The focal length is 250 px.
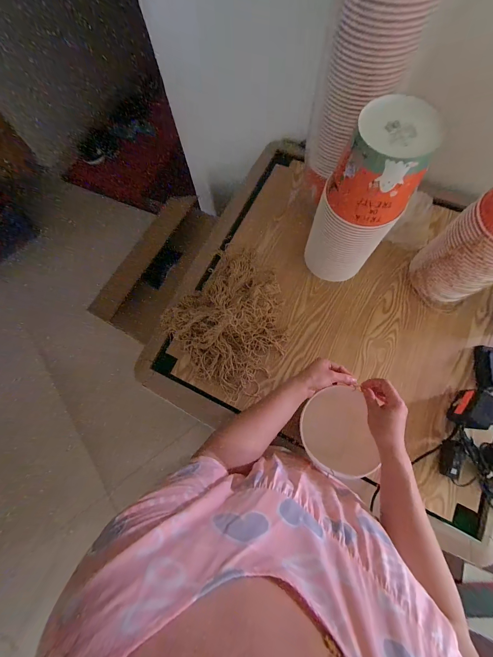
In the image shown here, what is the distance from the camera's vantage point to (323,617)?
200mm

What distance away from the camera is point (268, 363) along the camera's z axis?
633 millimetres

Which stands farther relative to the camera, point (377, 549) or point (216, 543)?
point (377, 549)

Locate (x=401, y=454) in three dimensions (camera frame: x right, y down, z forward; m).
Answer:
(0.246, 0.200, 0.392)

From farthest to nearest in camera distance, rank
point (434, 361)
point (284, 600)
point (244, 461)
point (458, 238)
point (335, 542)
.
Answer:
1. point (434, 361)
2. point (458, 238)
3. point (244, 461)
4. point (335, 542)
5. point (284, 600)

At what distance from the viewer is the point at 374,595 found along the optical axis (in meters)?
0.234

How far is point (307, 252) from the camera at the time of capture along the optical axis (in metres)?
0.684

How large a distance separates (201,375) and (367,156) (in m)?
0.547

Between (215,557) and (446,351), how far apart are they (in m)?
0.688

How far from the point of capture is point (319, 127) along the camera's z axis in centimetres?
55.0

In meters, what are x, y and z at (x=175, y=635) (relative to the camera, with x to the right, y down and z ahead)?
(-0.047, 0.203, 0.164)

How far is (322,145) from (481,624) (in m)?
1.398

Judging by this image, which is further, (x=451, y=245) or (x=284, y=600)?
(x=451, y=245)

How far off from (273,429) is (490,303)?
66.4cm

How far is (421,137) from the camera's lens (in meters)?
0.384

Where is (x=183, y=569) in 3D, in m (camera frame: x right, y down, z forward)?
(-0.050, 0.192, 0.197)

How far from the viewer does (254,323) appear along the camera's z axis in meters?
0.629

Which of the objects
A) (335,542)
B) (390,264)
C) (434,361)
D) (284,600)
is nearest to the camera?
(284,600)

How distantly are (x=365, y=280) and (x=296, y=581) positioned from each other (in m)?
0.655

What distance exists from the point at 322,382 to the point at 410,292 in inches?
16.55

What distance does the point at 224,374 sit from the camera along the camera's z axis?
618mm

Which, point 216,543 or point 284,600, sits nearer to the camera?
point 284,600

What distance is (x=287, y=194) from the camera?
786 millimetres
